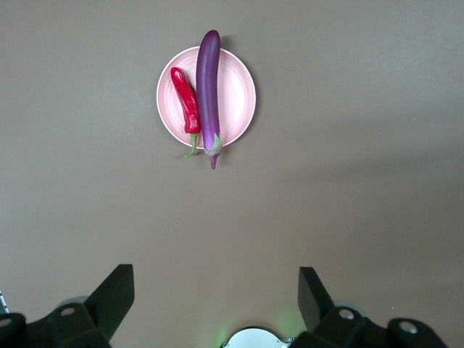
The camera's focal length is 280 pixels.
For the fingers to line up with the purple eggplant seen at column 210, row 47, the hand should shift 0.032 meters left.
Relative to where the gripper currently aims, the red chili pepper lies 0.081 meters left and 0.182 meters up.
In the gripper's forward direction, the gap from the tips to the purple eggplant measures 0.348 meters.
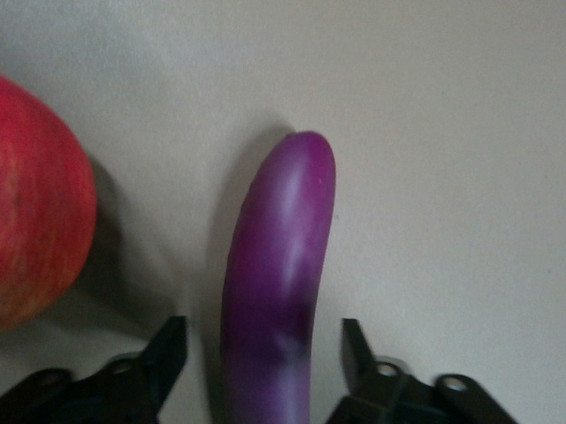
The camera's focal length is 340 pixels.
For the fingers to line up with the purple eggplant, the hand should shift 0.007 meters right.
